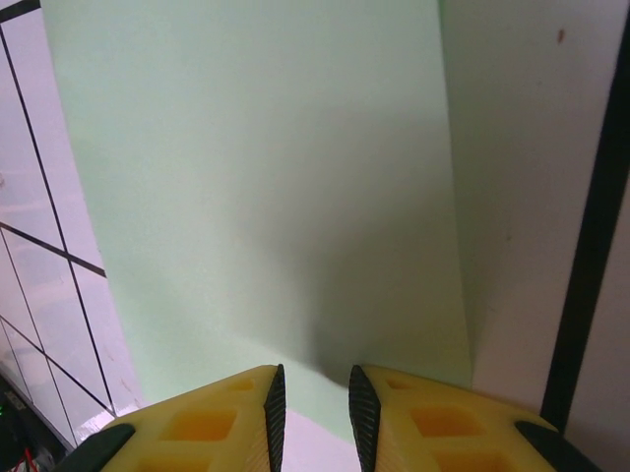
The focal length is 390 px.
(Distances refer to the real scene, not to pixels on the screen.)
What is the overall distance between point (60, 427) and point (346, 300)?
0.364m

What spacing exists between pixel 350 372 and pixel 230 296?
42mm

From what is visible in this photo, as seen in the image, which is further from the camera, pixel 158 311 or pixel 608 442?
pixel 158 311

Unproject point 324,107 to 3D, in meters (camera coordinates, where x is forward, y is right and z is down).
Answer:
(0.074, 0.002, -0.025)

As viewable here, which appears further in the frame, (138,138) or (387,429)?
(138,138)

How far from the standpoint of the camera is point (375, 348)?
8.6 centimetres

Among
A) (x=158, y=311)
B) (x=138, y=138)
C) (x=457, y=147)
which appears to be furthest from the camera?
(x=158, y=311)

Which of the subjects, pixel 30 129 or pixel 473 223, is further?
pixel 30 129

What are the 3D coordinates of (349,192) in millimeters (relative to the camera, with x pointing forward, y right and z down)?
(77, 7, -9)

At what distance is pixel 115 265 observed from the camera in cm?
15.5

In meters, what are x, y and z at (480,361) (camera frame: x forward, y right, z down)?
(0.071, 0.031, 0.022)

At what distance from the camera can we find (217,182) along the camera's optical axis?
101 millimetres

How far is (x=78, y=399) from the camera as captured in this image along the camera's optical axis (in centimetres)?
26.3

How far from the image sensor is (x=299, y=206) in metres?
0.086

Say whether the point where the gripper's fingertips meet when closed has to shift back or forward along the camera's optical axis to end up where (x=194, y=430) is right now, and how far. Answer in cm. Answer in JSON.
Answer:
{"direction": "back", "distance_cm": 2.1}

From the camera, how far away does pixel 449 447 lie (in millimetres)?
58

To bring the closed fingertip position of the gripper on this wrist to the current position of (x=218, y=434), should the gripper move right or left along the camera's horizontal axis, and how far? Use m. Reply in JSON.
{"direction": "left", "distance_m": 0.020}

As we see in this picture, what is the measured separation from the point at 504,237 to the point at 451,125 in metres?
0.020

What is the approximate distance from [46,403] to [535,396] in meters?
0.397

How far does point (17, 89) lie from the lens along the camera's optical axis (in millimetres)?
159

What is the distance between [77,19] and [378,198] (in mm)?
110

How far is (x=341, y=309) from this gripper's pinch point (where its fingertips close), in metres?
0.020

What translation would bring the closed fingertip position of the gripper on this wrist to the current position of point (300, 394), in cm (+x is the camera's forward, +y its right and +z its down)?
(1.3, -0.6, 0.8)

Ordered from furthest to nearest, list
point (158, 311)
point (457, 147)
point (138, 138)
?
point (158, 311) → point (138, 138) → point (457, 147)

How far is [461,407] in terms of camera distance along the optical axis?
0.070 m

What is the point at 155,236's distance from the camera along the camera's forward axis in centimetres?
12.9

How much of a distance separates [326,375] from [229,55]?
7.8cm
